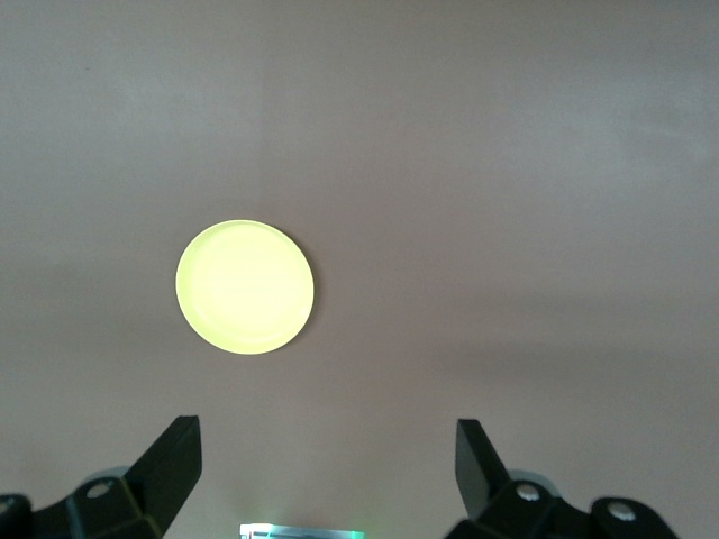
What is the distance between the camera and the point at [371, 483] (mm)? About 654 mm.
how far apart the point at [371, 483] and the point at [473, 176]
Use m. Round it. About 0.47 m.
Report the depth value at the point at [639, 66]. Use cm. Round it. About 54 cm.
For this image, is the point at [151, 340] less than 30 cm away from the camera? Nope.
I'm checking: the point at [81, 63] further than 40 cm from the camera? Yep.
